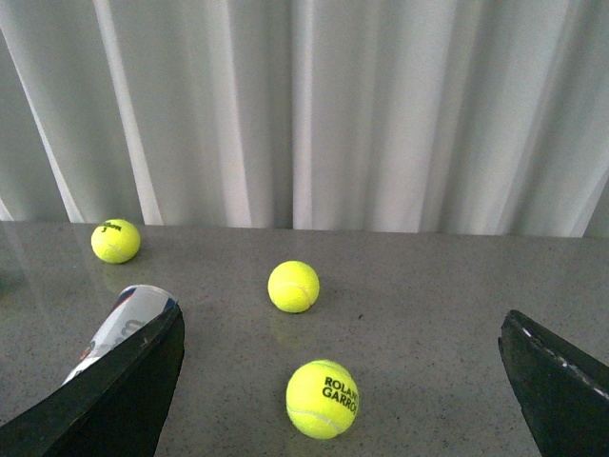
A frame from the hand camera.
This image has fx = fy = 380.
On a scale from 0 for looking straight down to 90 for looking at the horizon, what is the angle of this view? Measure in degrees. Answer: 61
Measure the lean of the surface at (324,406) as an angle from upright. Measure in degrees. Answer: 40
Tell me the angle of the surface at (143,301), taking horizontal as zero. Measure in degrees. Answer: 11
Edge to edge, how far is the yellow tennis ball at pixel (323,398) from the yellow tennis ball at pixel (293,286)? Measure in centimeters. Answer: 12
